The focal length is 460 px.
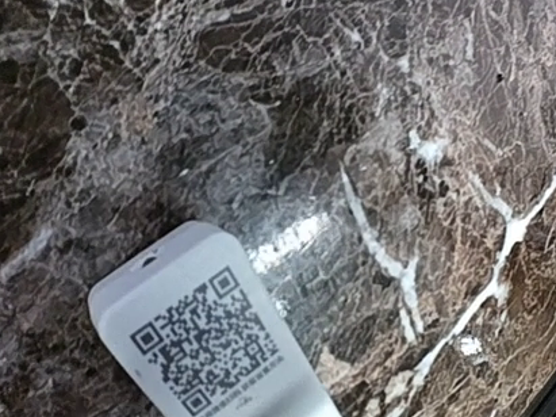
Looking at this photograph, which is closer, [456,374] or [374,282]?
[374,282]

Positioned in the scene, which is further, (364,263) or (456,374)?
(456,374)

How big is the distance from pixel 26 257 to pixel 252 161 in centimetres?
6.0

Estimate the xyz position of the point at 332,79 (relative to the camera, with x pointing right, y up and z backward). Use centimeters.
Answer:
(1.5, 3.7, -12.8)

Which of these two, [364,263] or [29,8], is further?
[364,263]

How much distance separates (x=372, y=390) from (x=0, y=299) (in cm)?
12.1

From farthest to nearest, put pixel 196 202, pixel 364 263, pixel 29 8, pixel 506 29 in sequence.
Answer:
pixel 506 29 > pixel 364 263 > pixel 196 202 > pixel 29 8

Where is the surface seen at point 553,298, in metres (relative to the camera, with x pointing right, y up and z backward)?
(0.146, -0.047, -0.212)

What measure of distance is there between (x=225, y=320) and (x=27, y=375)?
0.051 meters

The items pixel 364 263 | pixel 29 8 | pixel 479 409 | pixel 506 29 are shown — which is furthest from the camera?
pixel 479 409

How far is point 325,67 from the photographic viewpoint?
12.6cm

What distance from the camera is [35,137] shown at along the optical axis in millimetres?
92

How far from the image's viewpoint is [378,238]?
0.469 ft

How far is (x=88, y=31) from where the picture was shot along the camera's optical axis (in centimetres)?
9.4

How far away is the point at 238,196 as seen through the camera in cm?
11.8

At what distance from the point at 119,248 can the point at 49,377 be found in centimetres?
3.7

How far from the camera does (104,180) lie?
0.331 feet

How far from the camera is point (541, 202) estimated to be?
0.193 meters

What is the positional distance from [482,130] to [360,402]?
11.0cm

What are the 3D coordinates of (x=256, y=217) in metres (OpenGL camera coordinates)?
(-0.006, -0.002, -0.121)

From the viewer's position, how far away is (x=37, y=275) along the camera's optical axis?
9.5 centimetres

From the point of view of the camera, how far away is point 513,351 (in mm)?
197

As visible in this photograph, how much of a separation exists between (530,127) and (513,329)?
0.093 m
